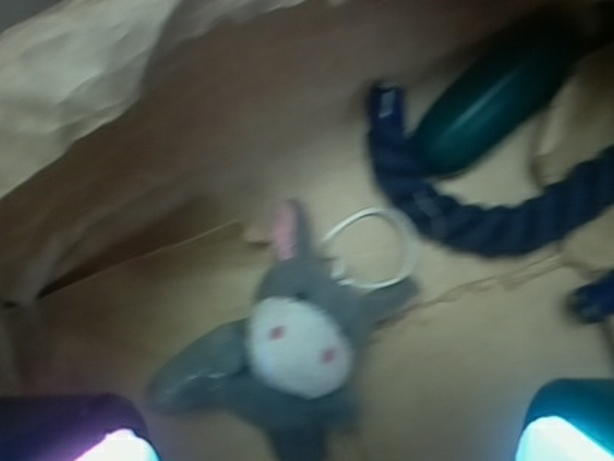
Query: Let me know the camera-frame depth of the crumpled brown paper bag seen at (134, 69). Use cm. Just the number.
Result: 7.8
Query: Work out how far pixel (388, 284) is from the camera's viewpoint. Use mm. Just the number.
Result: 172
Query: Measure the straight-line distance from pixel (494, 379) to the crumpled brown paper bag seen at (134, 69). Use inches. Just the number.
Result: 6.1
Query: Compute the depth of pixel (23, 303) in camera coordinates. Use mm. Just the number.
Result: 162
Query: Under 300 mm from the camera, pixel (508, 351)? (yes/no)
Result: Yes
